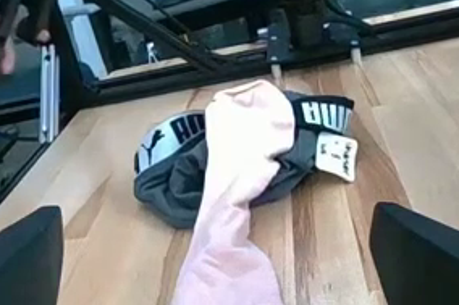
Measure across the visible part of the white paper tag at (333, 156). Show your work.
True span ≈ 3.2 cm
Opposite edges: (315, 154), (354, 159)
Span in pixels = √((354 - 315)² + (159 - 154)²) = 39 px
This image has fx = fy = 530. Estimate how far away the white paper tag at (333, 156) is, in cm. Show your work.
Depth = focal length · true span / span in pixels = 530 · 3.2 / 39 = 43.5 cm
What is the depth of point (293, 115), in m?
0.472
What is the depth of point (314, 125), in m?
0.470
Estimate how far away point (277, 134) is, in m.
0.455
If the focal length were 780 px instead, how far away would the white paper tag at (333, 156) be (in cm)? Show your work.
Depth = focal length · true span / span in pixels = 780 · 3.2 / 39 = 64.0 cm
